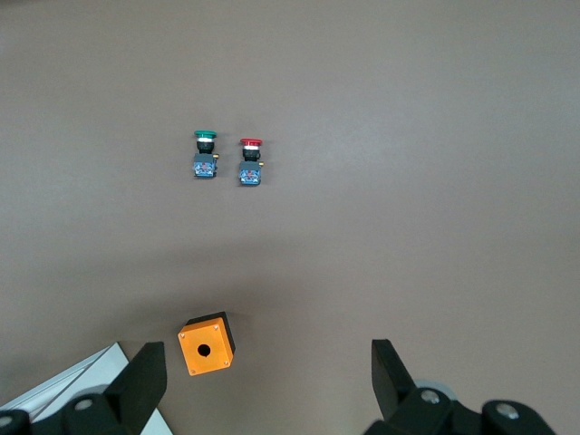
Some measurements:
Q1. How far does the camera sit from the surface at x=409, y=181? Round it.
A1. 0.63m

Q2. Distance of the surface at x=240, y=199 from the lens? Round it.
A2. 0.63m

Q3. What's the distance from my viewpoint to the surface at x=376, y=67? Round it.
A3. 0.61m

